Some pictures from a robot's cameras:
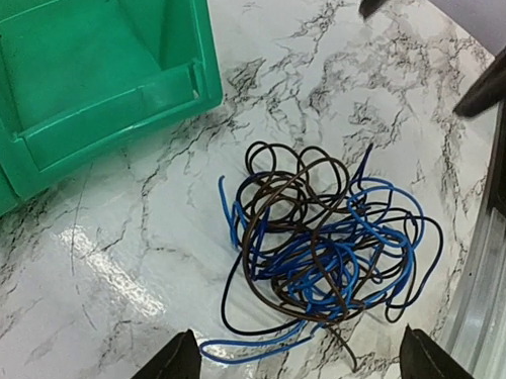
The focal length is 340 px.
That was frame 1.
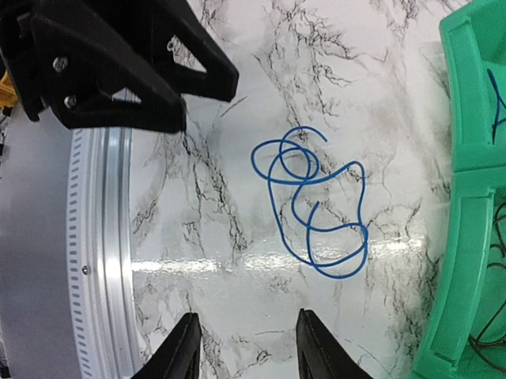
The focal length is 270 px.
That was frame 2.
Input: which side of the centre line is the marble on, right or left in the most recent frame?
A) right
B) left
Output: A
